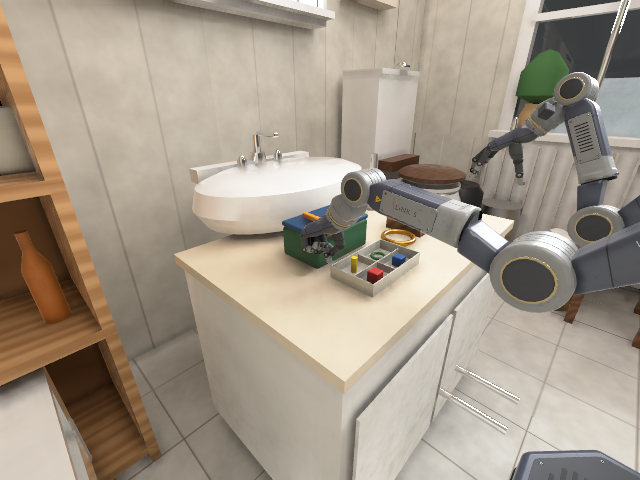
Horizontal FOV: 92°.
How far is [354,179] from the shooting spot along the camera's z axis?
1.806 feet

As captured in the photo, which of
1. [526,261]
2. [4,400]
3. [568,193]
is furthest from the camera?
[568,193]

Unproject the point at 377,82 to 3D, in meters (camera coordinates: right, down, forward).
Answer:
(0.318, -0.871, 1.708)

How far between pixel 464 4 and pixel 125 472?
3.165 meters

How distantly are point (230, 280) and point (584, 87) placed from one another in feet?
2.922

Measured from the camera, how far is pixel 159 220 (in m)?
1.383

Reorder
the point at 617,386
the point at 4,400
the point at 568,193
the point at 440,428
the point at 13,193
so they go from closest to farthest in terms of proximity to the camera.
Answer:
1. the point at 13,193
2. the point at 4,400
3. the point at 440,428
4. the point at 617,386
5. the point at 568,193

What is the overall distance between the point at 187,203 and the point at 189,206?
0.058 feet

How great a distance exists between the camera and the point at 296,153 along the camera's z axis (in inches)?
56.44

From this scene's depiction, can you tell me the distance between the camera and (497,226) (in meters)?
1.089

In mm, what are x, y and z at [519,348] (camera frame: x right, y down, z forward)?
(990, 539, 1533)

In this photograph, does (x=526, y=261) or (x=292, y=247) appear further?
(x=292, y=247)

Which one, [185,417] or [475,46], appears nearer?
[185,417]

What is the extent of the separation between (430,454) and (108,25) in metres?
1.865

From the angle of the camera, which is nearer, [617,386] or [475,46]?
[617,386]

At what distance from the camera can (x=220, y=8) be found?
1.272 m

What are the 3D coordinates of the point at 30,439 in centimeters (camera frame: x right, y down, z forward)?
(-61.5, 42.4, 65.6)

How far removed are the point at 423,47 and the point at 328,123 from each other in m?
1.192

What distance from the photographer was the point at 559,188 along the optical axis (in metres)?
1.976

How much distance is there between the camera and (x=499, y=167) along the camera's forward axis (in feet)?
7.136

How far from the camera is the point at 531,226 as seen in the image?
215.0cm

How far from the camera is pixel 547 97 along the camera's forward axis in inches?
76.23

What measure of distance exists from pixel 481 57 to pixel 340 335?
2453 mm
